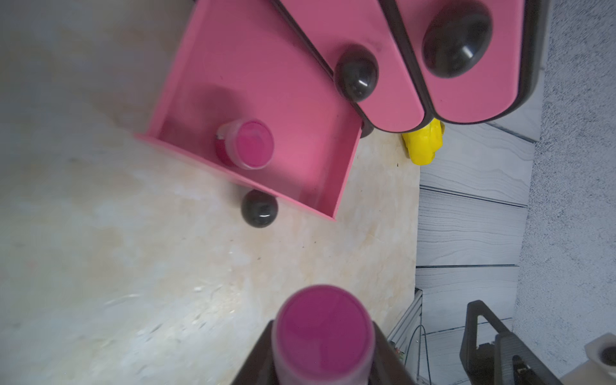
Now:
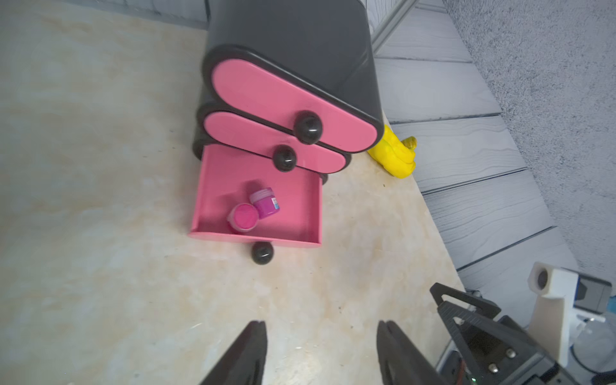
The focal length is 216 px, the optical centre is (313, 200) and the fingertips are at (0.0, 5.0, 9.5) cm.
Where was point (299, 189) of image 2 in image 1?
[325, 131]
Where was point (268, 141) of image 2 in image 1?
[347, 29]
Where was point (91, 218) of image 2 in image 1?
out of view
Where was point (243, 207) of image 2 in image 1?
[254, 129]
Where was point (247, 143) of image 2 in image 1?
[309, 13]
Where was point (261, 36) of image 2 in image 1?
out of view
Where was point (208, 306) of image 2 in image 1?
[149, 269]
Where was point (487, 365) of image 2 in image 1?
out of view
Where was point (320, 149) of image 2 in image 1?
[409, 94]
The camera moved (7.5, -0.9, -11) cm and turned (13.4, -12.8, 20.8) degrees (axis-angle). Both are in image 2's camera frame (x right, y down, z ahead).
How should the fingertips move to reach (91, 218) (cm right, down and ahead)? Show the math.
Same point in image 1: out of view, so can't triangulate
Depth ≈ 22.3 cm
Right of the camera ≈ -23.0 cm
Down from the camera ≈ 1.6 cm
Offset = (right, down, depth) - fingertips = (-23.0, 1.6, 22.3) - (0.0, 5.0, 9.5) = (-23.0, -3.4, 12.8) cm
Between the fingers? no
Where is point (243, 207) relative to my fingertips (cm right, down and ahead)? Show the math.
Same point in image 1: (254, 129)
Lens distortion: small
With the camera's turn undone = (254, 129) rotated by (-13.4, 12.8, -20.8) degrees = (293, 198)
Disparity in x = 293 - 243 = 50 px
Pixels from centre = 293 - 313 = -20 px
Depth = (focal length * move right - pixels from centre * move ahead) / disparity = (216 * 7.5 - (-20) * (-11)) / 50 = (1620 - 220) / 50 = 1400 / 50 = 28.0 cm
Right of the camera = (x - centre x) * depth / focal length = (243 - 313) * 28.0 / 216 = -9.1 cm
Down from the camera = (y - centre y) * depth / focal length = (207 - 200) * 28.0 / 216 = 0.9 cm
Offset = (right, down, depth) - fingertips = (-9.1, 0.9, 28.0) - (0.0, 5.0, 9.5) = (-9.1, -4.1, 18.5) cm
Between the fingers? no
